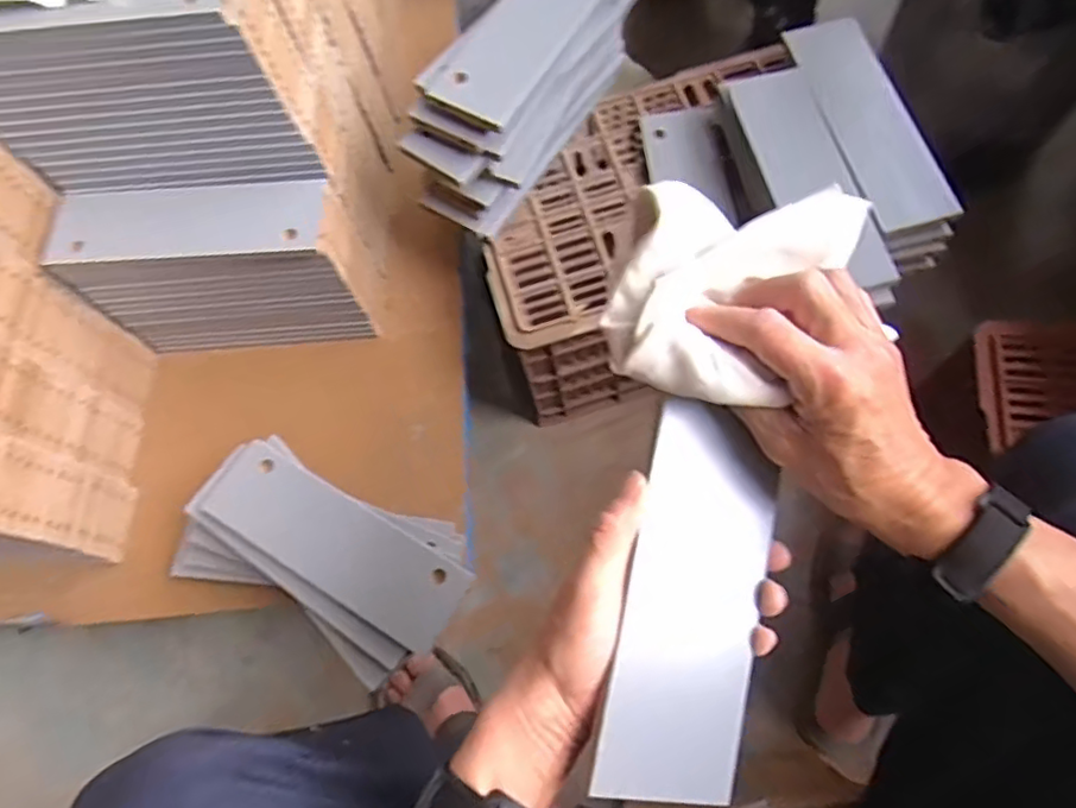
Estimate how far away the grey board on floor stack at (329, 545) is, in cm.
67.0
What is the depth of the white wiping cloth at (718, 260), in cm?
37.5
